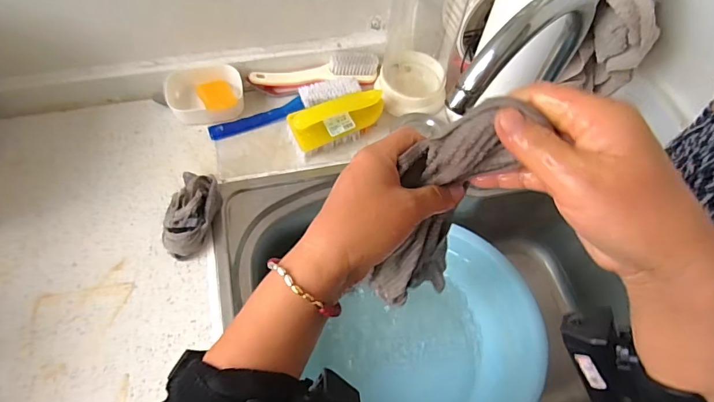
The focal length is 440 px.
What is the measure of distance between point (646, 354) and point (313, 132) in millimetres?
460

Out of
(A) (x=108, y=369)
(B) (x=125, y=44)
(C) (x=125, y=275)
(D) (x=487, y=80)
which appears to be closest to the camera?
(D) (x=487, y=80)

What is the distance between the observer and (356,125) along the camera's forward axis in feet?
2.054

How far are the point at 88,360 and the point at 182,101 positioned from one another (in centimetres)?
37.6

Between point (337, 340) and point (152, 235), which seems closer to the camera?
point (152, 235)

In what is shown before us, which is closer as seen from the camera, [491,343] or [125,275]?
[125,275]

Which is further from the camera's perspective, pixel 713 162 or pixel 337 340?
pixel 337 340

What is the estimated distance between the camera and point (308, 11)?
2.080ft

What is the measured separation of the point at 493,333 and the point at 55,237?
602 mm

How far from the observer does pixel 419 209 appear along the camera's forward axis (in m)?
0.290

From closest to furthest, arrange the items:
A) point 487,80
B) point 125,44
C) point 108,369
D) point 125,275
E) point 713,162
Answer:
point 487,80, point 713,162, point 108,369, point 125,275, point 125,44

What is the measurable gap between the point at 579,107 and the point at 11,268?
624mm

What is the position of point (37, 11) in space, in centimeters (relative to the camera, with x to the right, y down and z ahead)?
(-39.6, -23.5, 54.7)

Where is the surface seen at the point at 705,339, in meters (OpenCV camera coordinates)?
(0.168, 0.067, 0.213)

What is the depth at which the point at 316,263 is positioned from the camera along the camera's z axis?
0.844 feet

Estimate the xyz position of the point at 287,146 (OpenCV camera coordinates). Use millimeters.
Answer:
(-101, -78, 637)

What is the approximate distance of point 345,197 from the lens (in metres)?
0.277

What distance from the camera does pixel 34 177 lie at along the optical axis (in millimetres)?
591

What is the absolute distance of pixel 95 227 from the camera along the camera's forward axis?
0.561m

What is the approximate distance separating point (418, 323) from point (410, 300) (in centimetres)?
3.7

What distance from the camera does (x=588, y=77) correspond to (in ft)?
1.935

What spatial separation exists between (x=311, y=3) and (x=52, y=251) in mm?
470

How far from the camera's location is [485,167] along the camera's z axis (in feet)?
0.934
